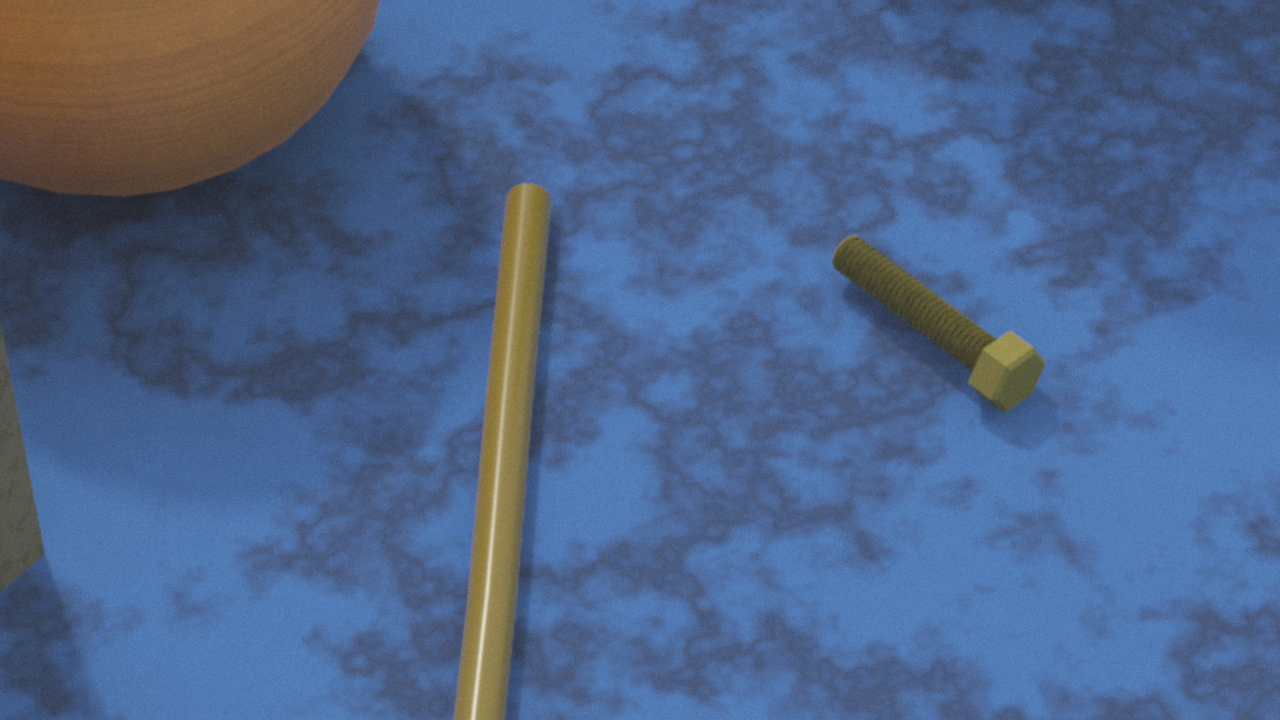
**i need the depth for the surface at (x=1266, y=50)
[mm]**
635 mm, roughly.

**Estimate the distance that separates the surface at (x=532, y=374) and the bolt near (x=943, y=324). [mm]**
I'd say 58 mm.

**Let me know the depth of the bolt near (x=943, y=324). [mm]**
587 mm from the camera.

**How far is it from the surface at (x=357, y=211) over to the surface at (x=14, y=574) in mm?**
roughly 83 mm

